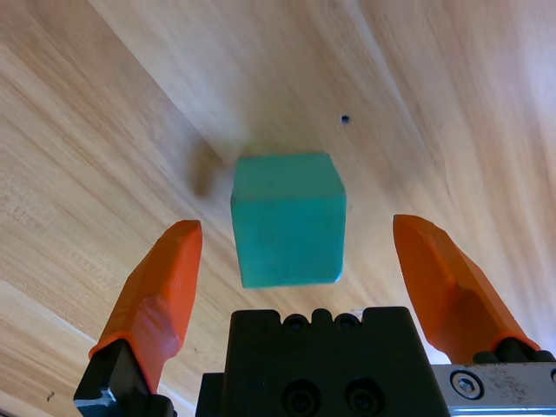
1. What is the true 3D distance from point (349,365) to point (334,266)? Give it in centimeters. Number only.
6.7
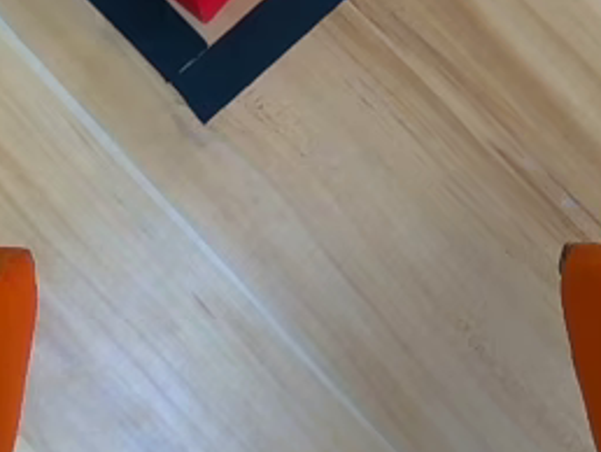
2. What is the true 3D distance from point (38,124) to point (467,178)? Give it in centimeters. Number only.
15.2
